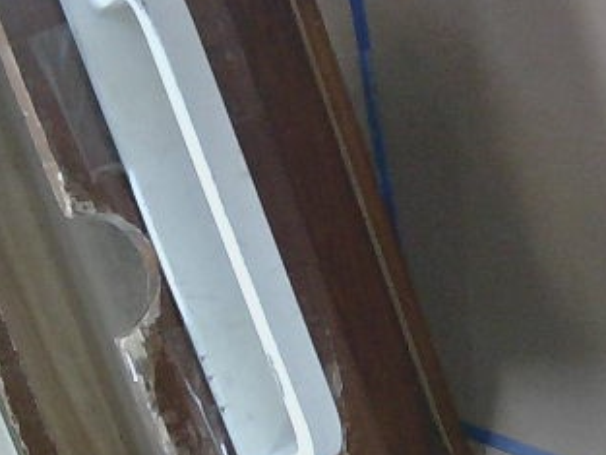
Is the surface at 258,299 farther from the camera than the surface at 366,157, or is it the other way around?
the surface at 366,157
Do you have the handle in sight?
yes
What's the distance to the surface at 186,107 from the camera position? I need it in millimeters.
266 mm
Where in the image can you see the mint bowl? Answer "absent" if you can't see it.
absent
